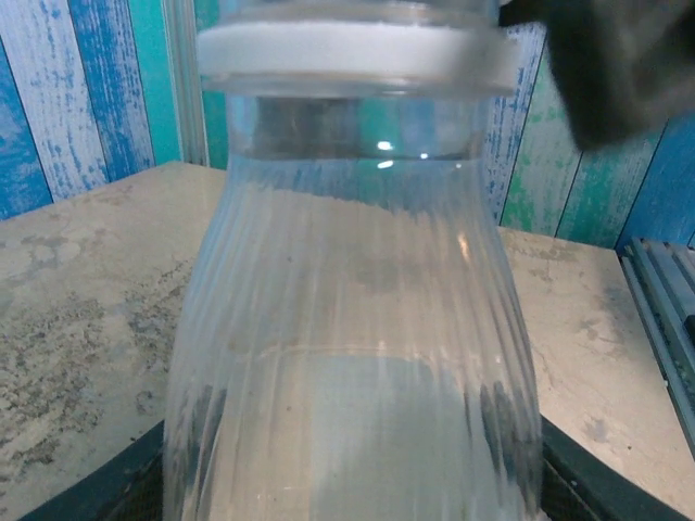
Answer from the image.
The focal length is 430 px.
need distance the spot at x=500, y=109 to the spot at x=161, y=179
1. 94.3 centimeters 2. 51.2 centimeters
2. 51.2 centimeters

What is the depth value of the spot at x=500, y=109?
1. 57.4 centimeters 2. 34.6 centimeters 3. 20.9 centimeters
1. 57.4 centimeters

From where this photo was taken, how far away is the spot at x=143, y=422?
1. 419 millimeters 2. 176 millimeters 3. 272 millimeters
3. 272 millimeters

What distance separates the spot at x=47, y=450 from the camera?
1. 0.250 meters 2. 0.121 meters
1. 0.250 meters

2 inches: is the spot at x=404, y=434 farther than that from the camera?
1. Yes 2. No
1. Yes

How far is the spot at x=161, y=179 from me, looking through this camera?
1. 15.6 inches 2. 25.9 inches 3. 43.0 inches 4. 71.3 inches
2. 25.9 inches

